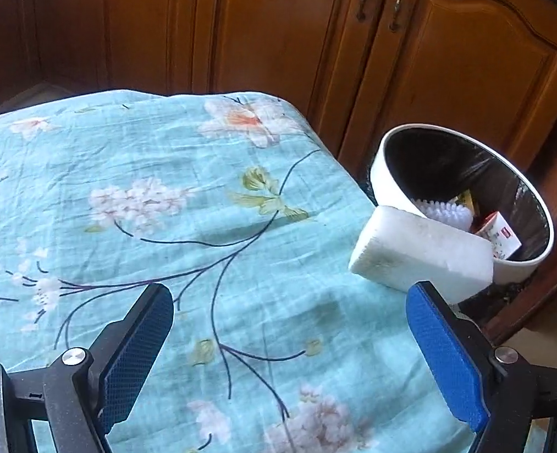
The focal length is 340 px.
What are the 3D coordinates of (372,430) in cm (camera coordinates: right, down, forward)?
(4.6, 10.5, 14.6)

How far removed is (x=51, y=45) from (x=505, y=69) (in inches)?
59.60

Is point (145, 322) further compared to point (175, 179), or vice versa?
point (175, 179)

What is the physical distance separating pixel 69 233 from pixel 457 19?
0.699 meters

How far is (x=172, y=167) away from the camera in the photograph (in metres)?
0.263

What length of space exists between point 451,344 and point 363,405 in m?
0.097

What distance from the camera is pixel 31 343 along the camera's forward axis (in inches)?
5.71

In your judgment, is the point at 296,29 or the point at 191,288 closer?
the point at 191,288

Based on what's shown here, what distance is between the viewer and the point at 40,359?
0.141 metres

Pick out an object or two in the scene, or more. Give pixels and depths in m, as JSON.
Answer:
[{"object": "white foam block", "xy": [419, 252], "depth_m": 0.169}, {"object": "floral turquoise tablecloth", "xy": [92, 214], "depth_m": 0.215}]

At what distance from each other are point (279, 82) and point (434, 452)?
0.779m

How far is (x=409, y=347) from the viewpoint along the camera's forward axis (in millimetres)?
182

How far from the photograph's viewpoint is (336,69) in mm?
679

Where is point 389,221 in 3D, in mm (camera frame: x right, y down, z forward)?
(59, -2, 175)

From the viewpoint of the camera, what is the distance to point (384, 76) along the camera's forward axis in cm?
64.6

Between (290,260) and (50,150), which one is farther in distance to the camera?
(50,150)

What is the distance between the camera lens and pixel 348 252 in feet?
0.739

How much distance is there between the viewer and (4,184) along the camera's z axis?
217 mm
